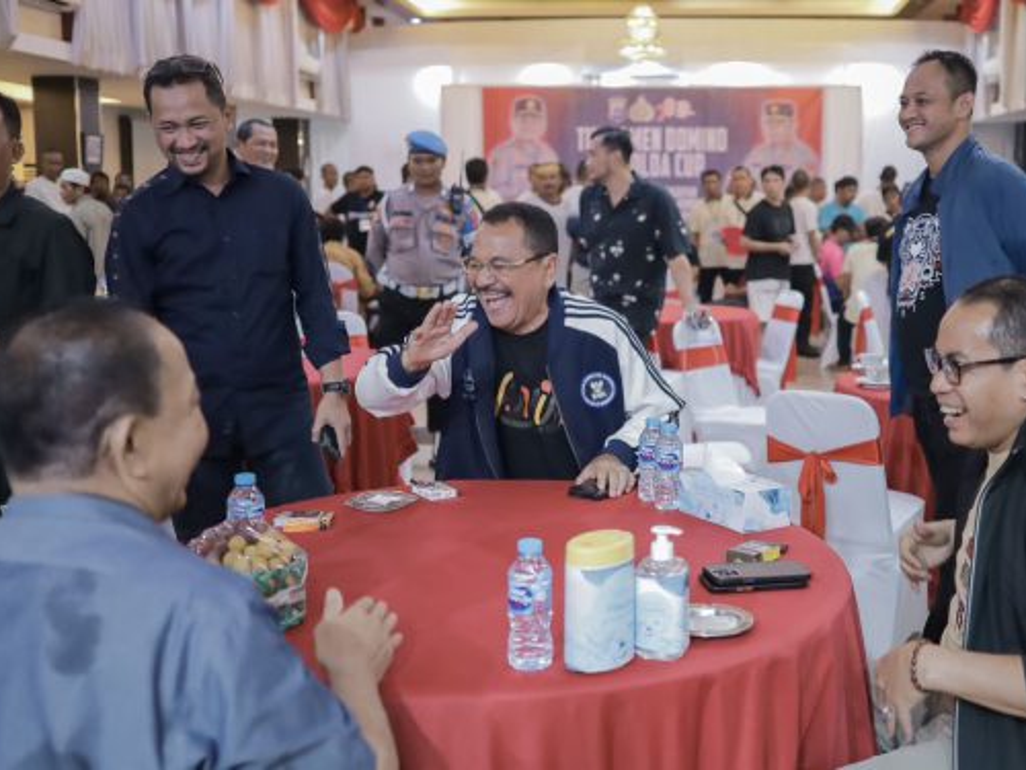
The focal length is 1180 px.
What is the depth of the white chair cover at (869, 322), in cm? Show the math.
Edge pixels: (876, 295), (869, 354)
Actual size ≈ 28.3 cm
Apparent size = √((876 − 869)² + (354 − 295)²) = 59 px
Depth = focal length × actual size ÷ apparent size = 1180 × 28.3 ÷ 59 = 566.0 cm
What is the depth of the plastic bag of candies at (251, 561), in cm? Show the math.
Edge pixels: (203, 533), (304, 621)
Actual size ≈ 19.2 cm
Apparent size = √((304 − 203)² + (621 − 533)²) = 134 px
Depth = focal length × actual size ÷ apparent size = 1180 × 19.2 ÷ 134 = 169.1 cm
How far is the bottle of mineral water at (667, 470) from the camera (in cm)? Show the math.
Edge pixels: (668, 420), (668, 510)
Actual size ≈ 17.8 cm
Apparent size = 510 − 420 = 90 px
Depth = focal length × actual size ÷ apparent size = 1180 × 17.8 ÷ 90 = 233.4 cm
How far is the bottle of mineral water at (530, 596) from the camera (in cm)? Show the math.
Edge pixels: (531, 536), (530, 672)
Actual size ≈ 17.7 cm
Apparent size = √((531 − 530)² + (672 − 536)²) = 136 px
Depth = focal length × actual size ÷ apparent size = 1180 × 17.7 ÷ 136 = 153.6 cm
